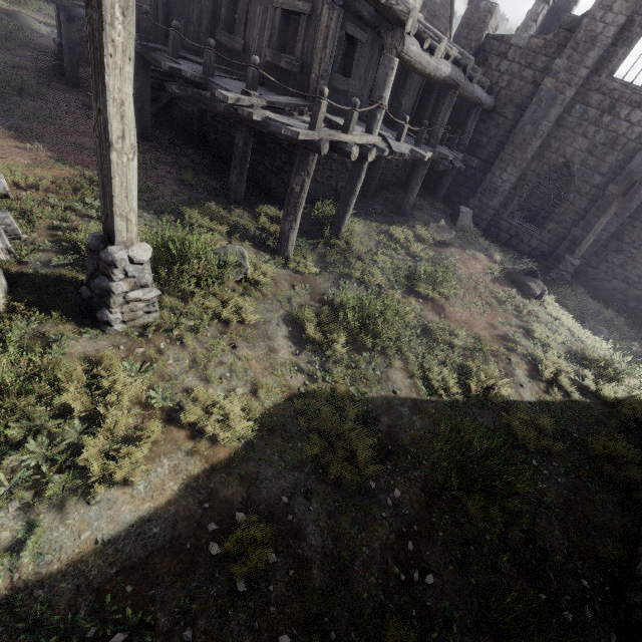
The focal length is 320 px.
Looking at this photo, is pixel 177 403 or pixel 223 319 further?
pixel 223 319

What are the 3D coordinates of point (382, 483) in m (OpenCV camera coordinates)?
(0.92, 2.43, 4.81)

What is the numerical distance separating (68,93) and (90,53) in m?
12.5

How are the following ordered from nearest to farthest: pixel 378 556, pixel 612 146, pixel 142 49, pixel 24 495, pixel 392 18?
pixel 24 495
pixel 378 556
pixel 392 18
pixel 142 49
pixel 612 146

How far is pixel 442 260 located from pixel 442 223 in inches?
103

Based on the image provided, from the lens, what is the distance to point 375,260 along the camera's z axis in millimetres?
9805

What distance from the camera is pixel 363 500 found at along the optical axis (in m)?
4.53

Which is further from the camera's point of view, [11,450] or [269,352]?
[269,352]

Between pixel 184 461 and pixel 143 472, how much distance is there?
410 millimetres

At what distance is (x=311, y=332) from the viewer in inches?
246

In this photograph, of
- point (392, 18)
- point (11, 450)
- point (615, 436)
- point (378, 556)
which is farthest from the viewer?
point (392, 18)

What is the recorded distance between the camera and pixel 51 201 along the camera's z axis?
5.87 m

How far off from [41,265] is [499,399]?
8.27 meters

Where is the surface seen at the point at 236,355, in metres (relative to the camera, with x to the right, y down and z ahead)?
(-1.39, 0.57, 5.28)

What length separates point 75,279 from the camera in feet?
15.6

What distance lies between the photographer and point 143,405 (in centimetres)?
392

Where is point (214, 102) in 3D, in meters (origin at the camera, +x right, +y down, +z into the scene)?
(-2.68, -5.46, 8.04)

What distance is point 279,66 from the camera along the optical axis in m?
9.29

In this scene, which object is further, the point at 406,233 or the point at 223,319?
the point at 406,233

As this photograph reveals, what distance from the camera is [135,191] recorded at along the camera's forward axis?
3797 millimetres

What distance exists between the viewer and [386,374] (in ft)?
20.9

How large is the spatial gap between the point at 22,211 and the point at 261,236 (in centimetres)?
454

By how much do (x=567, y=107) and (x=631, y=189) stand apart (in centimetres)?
477
